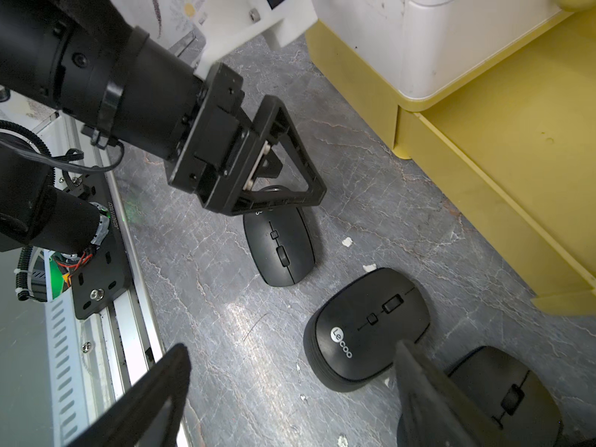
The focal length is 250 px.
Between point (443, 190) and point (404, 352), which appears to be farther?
point (443, 190)

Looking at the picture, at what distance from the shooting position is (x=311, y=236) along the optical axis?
0.805ft

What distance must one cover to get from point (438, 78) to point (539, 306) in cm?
16.2

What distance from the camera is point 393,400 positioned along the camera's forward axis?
18.8 cm

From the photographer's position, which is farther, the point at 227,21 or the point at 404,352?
the point at 227,21

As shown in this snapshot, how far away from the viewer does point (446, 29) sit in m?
0.14

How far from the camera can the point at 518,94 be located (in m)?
0.24

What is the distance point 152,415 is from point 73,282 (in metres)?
0.30

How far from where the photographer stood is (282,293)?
0.767ft

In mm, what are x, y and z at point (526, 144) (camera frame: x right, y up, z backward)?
(194, 63, -222)

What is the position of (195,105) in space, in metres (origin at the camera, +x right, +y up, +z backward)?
(-0.057, 0.060, -0.134)

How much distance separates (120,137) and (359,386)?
208mm

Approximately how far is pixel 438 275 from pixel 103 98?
246 millimetres

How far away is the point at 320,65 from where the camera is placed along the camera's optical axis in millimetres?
303

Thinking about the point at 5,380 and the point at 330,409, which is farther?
the point at 5,380

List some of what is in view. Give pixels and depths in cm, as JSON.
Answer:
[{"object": "black oval mouse marked Lecoo", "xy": [365, 328], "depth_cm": 18.0}]

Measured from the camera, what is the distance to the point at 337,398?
0.643ft

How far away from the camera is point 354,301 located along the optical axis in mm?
190
